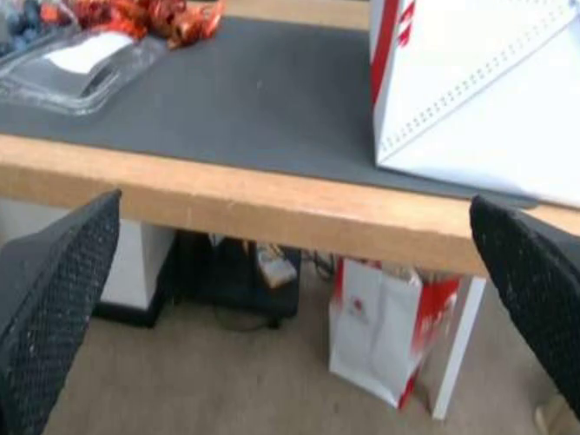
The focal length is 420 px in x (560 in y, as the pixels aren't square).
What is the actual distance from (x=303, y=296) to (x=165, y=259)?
463mm

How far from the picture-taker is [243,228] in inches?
10.81

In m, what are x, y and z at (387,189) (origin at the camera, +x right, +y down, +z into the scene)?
(0.066, -0.015, 0.295)

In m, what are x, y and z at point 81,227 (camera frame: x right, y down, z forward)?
(-0.046, 0.002, 0.089)

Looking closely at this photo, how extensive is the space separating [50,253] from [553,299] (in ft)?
0.343

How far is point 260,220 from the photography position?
0.271 metres

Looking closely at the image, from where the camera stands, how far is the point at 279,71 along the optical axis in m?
0.460

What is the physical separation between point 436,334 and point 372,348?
171 mm

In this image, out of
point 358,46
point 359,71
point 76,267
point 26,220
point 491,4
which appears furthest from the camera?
point 26,220

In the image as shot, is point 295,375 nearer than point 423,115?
No

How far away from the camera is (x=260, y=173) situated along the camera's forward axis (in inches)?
11.65

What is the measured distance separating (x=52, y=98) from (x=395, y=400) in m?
1.040

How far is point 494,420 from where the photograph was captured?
118.0cm

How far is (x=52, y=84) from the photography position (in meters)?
0.344

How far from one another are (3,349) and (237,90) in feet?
1.175

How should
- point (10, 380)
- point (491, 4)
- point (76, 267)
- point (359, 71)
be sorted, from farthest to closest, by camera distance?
1. point (359, 71)
2. point (491, 4)
3. point (76, 267)
4. point (10, 380)

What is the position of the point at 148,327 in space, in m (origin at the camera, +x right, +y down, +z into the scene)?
(-0.432, 0.250, 1.246)

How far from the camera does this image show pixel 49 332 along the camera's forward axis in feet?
0.253

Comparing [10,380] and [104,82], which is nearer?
[10,380]

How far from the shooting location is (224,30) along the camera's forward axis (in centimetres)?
56.9

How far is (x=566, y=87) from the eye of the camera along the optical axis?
27.1 cm

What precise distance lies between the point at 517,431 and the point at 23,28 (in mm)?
1296

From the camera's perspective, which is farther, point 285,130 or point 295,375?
point 295,375
